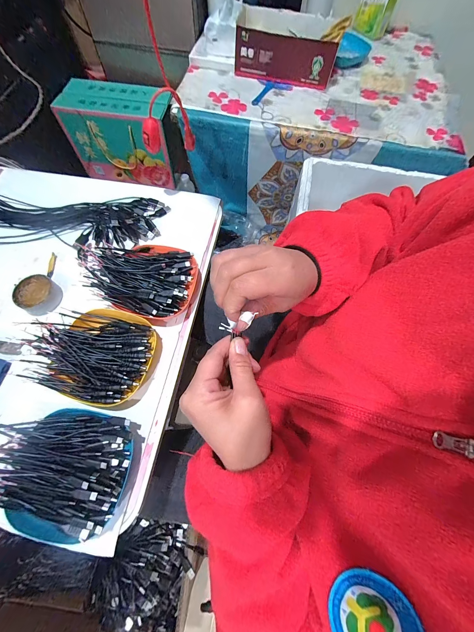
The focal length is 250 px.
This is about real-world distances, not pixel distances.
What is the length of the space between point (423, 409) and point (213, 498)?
17.6cm

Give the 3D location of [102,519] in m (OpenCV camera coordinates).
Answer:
(-0.155, 0.234, 0.292)

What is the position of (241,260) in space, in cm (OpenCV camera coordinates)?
(0.4, -4.9, 22.5)

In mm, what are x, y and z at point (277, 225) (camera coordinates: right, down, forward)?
(151, -339, 946)

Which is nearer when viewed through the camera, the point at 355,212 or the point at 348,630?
the point at 348,630

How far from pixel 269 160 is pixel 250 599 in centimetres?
81.3

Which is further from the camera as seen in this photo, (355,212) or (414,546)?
(355,212)

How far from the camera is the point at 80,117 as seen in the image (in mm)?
737

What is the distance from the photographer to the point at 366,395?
0.728ft

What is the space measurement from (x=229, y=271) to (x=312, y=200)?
2.188ft

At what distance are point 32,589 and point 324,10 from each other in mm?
1682

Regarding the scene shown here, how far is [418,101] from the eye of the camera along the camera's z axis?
0.668 metres

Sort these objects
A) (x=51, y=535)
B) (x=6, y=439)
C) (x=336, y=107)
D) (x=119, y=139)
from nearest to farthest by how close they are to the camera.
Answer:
(x=51, y=535)
(x=6, y=439)
(x=336, y=107)
(x=119, y=139)

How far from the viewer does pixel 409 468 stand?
172 millimetres

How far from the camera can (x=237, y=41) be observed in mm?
631

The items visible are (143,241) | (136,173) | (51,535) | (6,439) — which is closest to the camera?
(51,535)

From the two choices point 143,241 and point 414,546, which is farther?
point 143,241

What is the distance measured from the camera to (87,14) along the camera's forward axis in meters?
0.692

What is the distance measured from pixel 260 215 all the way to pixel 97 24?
692 mm

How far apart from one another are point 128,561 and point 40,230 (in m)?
0.685

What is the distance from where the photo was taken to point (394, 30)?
2.664 ft

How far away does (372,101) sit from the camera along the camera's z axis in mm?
662

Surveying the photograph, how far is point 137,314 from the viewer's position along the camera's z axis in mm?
399
